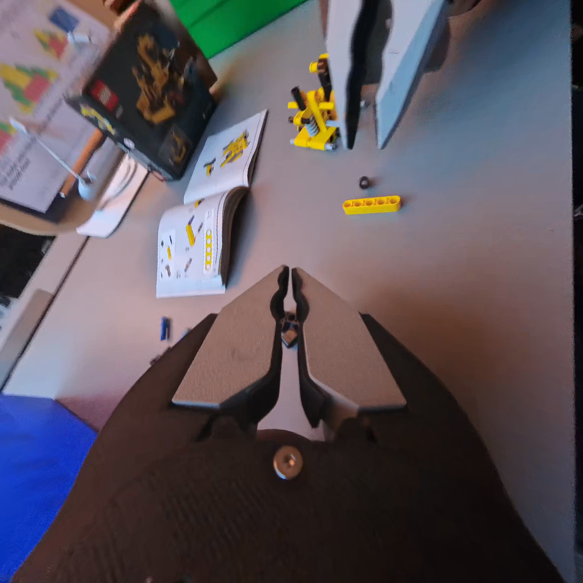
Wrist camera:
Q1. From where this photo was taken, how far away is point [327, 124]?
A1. Approximately 21.6 centimetres.

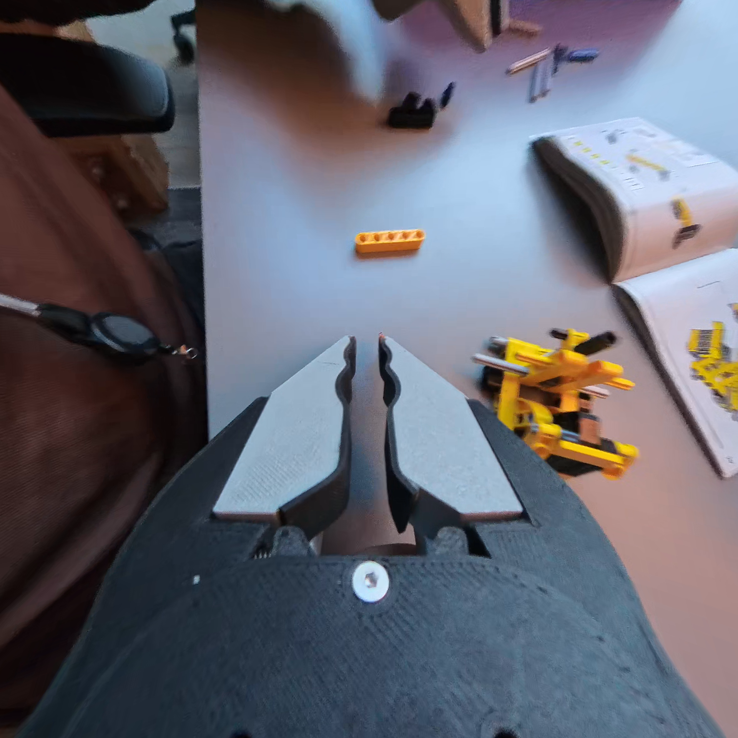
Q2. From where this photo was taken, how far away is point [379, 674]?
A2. Approximately 4.1 centimetres.

